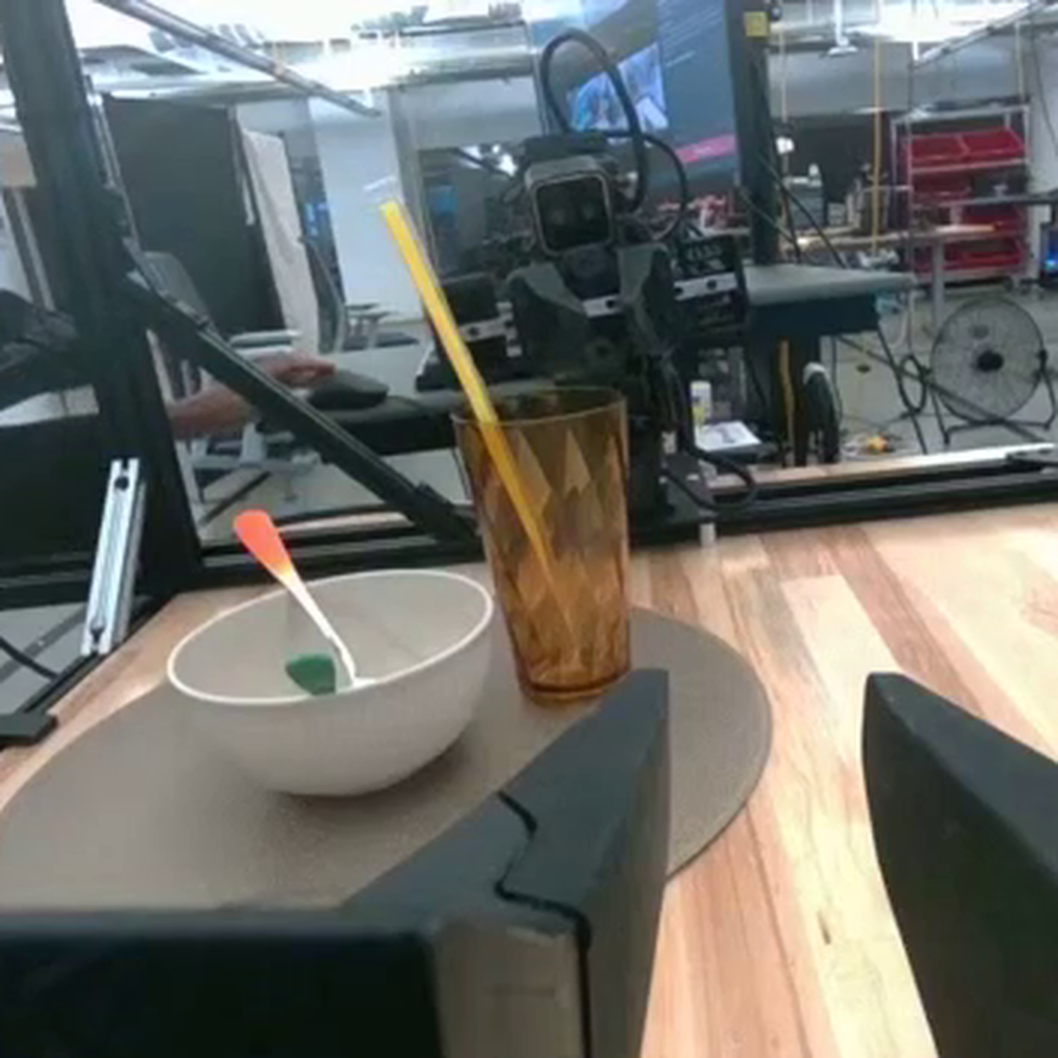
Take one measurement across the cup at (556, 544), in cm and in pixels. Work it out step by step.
Physical size ~ 7.6 cm
Edges: (490, 561), (627, 527)
Size in the image = sqrt((627 - 490)**2 + (561 - 527)**2) = 141 px
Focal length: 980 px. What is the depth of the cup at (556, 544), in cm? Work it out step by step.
Distance from the camera = focal length * physical size / size in the image = 980 * 7.6 / 141 = 52.8 cm
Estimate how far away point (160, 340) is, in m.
0.757
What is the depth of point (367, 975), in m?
0.036
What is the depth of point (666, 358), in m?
0.578
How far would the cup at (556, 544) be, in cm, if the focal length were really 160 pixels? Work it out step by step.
Distance from the camera = focal length * physical size / size in the image = 160 * 7.6 / 141 = 8.6 cm
